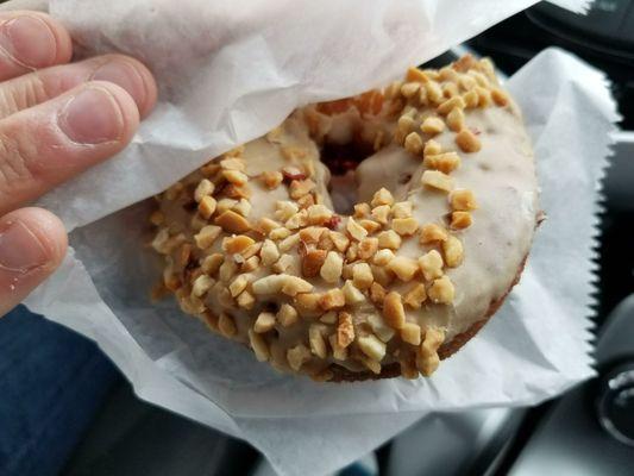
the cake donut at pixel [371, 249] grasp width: 80 millimetres.
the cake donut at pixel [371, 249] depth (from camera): 255 millimetres.
